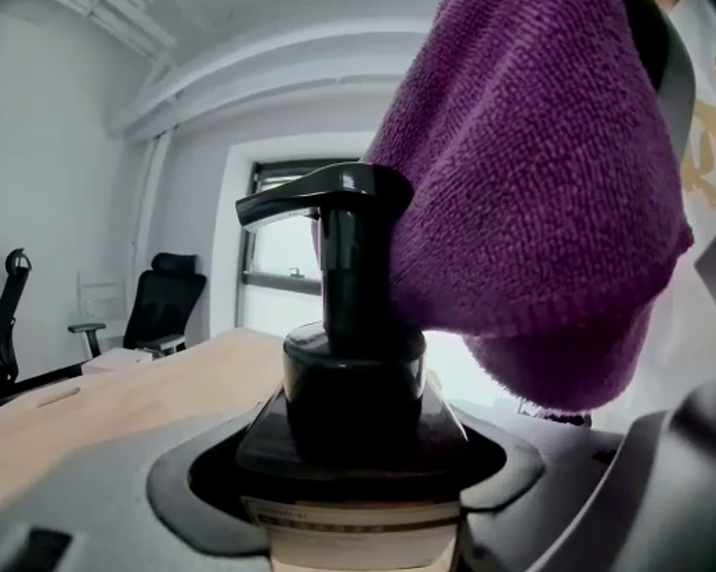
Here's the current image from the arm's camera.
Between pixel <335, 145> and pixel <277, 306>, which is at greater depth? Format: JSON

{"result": "pixel <277, 306>"}

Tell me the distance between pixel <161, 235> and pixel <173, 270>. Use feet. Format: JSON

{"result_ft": 1.7}

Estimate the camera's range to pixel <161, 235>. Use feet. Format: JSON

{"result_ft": 4.2}

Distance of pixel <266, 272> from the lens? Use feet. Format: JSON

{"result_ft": 4.9}

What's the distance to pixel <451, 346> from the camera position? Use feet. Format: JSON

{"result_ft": 4.1}

